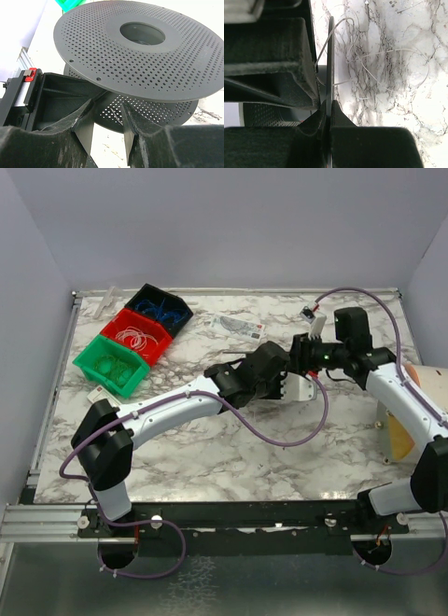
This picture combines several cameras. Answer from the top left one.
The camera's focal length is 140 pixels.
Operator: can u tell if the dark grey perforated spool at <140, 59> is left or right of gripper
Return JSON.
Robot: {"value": "right"}
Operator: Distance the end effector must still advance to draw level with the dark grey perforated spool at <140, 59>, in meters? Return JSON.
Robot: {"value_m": 0.015}
